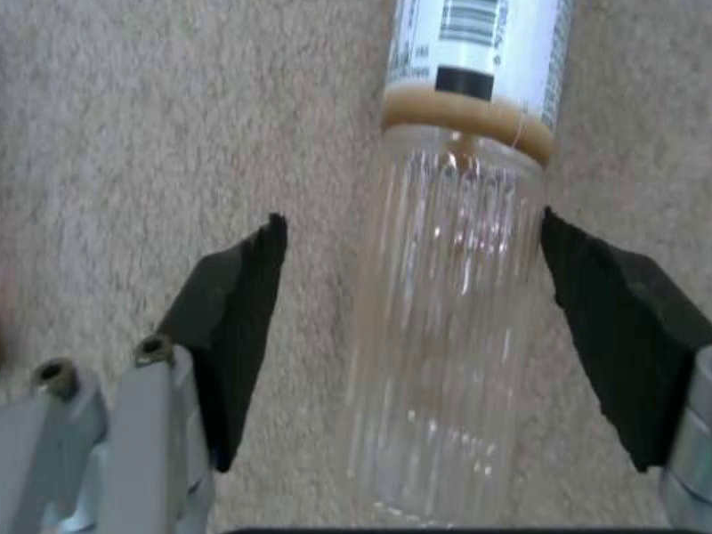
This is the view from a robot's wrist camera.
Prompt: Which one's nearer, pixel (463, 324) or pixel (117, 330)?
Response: Pixel (463, 324)

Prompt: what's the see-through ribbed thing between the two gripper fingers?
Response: a clear plastic container, looks like part of a bottle

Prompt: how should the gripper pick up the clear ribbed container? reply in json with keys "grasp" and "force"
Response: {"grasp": "close both fingers evenly on the ribbed sides", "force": "gentle but firm, so it doesn't crush or slip"}

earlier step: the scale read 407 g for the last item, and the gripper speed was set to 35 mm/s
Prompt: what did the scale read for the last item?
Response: the scale read 407 g for the last item.

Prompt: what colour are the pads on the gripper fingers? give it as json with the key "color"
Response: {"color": "black"}

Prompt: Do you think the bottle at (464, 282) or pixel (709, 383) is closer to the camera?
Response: Pixel (709, 383)

